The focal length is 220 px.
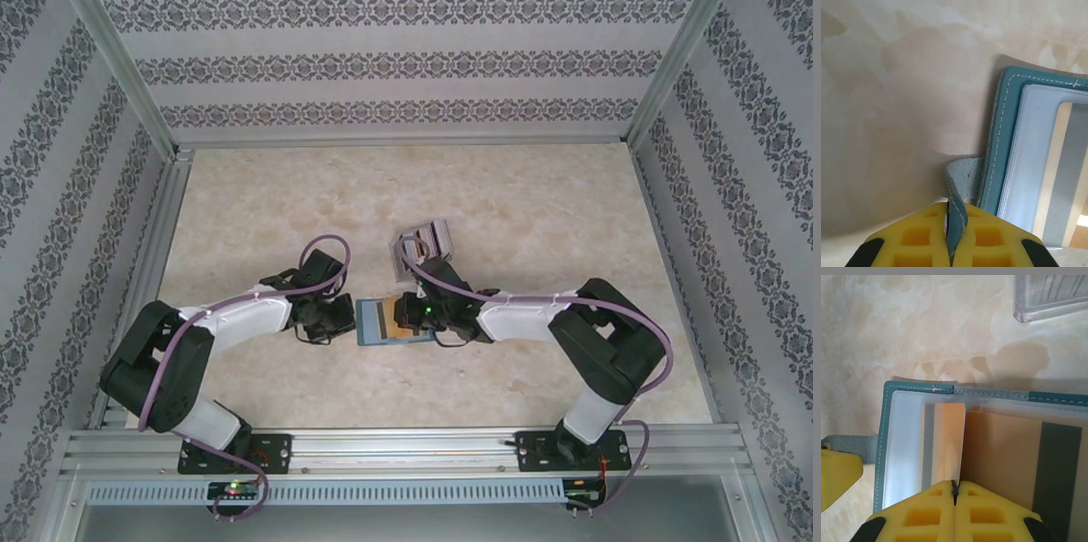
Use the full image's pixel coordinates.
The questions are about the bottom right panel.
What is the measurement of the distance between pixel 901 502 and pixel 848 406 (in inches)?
5.71

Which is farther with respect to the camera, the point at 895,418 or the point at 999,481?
the point at 895,418

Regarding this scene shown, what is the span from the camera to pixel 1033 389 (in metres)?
0.10

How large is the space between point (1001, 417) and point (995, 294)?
63 millimetres

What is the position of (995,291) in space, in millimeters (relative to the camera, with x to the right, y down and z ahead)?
(20, -60, 111)

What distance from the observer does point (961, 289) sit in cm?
12.3

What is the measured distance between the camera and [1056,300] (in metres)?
0.09

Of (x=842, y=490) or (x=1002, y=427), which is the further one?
(x=842, y=490)

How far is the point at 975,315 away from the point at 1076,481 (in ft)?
0.30

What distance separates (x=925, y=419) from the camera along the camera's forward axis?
0.435 ft

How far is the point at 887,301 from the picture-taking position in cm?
16.2

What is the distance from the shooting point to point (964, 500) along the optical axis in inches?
2.86

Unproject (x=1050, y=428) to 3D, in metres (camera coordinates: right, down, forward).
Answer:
(0.041, 0.009, 0.092)

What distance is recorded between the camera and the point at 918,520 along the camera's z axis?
0.07 meters

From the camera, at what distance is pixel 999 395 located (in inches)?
4.23

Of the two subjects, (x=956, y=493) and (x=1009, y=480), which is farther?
(x=1009, y=480)

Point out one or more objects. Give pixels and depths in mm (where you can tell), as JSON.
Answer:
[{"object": "credit card", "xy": [944, 441], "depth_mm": 105}, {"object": "clear rack", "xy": [1066, 297]}, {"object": "marbled worktop", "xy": [860, 342], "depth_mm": 182}, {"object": "open card holder", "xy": [890, 441], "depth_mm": 147}]

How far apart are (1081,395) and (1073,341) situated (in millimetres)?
23
